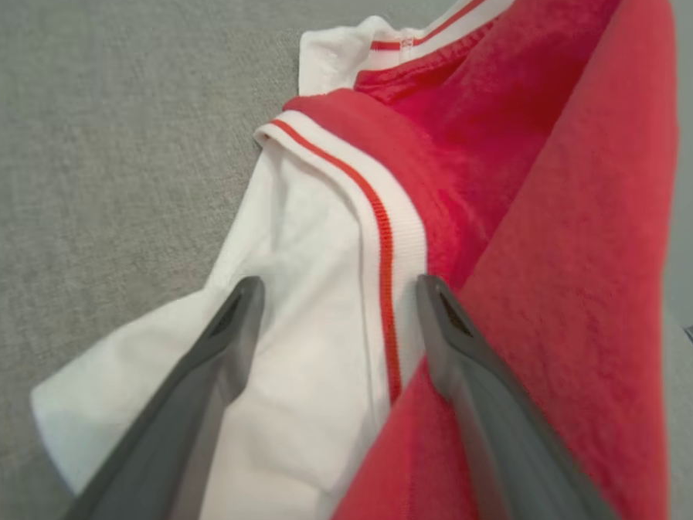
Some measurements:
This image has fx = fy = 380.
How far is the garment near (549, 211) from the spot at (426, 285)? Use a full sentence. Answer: A straight line from the garment near (549, 211) to the spot at (426, 285) would be 1.3 inches long.
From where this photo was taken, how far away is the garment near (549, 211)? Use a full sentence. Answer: The garment near (549, 211) lies at roughly 3.4 inches from the camera.
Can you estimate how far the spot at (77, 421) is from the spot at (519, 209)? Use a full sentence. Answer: A straight line from the spot at (519, 209) to the spot at (77, 421) would be 4.4 inches long.
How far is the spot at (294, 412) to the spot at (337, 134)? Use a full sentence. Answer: A string stretched from the spot at (294, 412) to the spot at (337, 134) would measure 3.5 inches.
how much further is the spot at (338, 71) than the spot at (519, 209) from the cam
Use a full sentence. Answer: Compared with the spot at (519, 209), the spot at (338, 71) is farther from the lens by 2.8 inches.
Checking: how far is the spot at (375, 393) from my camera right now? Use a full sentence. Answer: The scene depth at the spot at (375, 393) is 3.9 inches.
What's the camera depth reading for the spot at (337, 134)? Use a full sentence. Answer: The spot at (337, 134) appears at a camera distance of 5.1 inches.
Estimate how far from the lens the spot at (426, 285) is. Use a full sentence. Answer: The range from the camera to the spot at (426, 285) is 3.9 inches.
